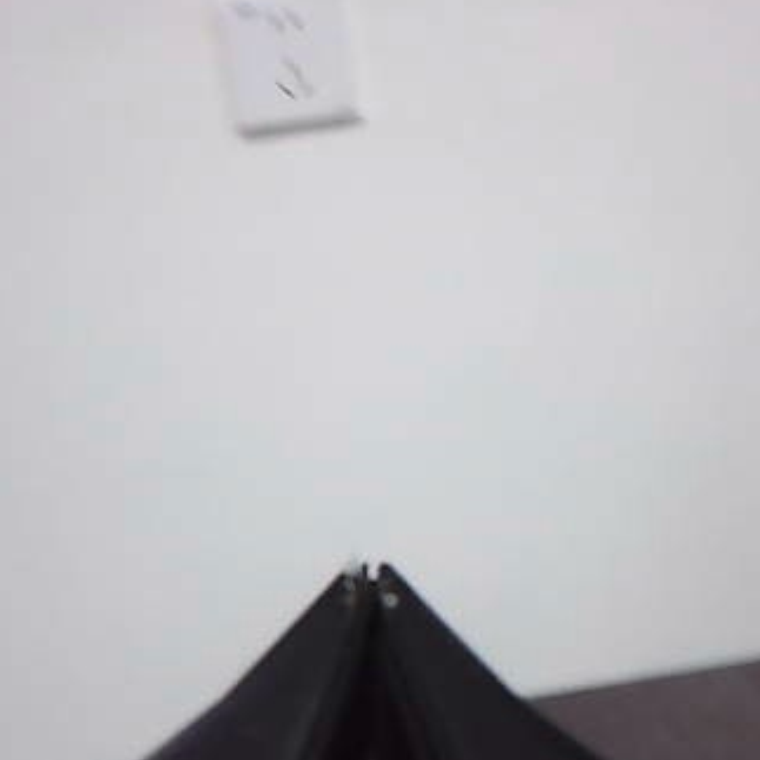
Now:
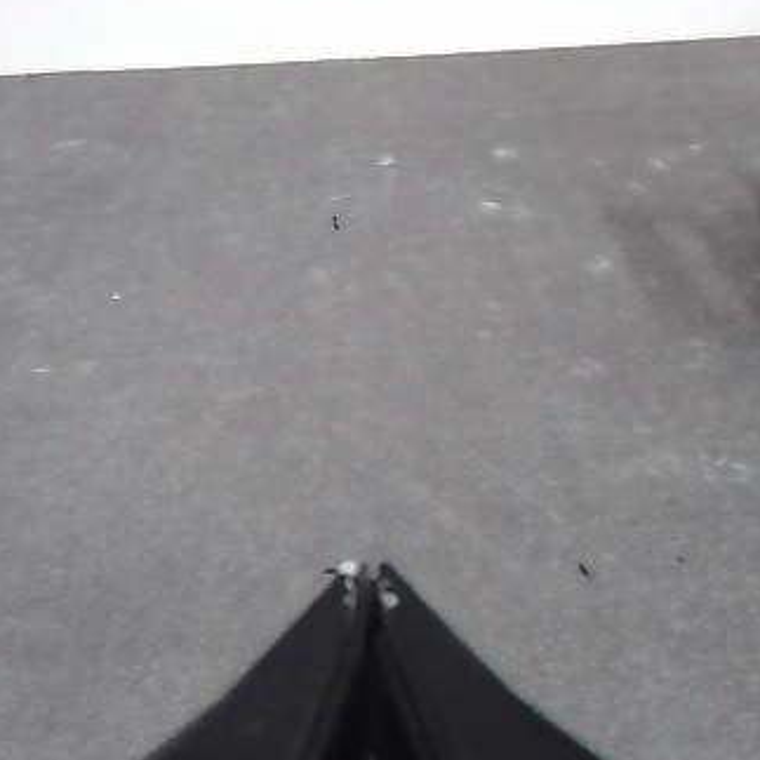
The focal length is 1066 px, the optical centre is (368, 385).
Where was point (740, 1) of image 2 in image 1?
[622, 632]
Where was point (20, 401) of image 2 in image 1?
out of view
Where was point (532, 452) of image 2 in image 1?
out of view
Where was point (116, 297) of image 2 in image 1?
out of view
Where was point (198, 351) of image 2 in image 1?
out of view
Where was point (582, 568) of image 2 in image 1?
out of view
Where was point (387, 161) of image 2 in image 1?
out of view
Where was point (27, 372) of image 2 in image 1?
out of view
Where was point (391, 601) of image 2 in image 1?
on the gripper
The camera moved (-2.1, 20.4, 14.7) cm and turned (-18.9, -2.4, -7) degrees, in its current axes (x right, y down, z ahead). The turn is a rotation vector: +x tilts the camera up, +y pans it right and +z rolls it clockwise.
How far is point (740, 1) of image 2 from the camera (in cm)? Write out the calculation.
In image 1: (622, 632)
Lens distortion: small
With the camera's turn undone = (622, 632) rotated by (18.9, 2.4, 7) degrees = (653, 309)
Parallax in y = 309 − 1 = 308 px
Pixels from centre = 309 − 385 = -76 px
Depth = (focal length × move down − pixels from centre × move ahead) / parallax = (1066 × 20.4 − (-76) × 14.7) / 308 = (21746.4 − (-1117.2)) / 308 = 22863.6 / 308 = 74.2 cm
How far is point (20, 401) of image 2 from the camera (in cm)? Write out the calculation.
In image 1: out of view, so can't triangulate
Depth ≈ 39.5 cm
